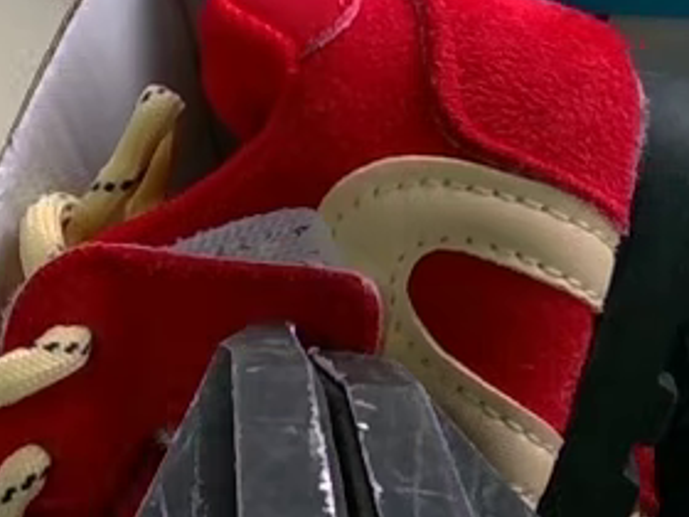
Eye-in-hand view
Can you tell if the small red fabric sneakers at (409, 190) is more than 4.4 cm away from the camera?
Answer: Yep
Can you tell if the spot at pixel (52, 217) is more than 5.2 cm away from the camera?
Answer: Yep
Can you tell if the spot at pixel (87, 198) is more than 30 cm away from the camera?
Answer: Nope
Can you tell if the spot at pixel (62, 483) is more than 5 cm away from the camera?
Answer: Yep
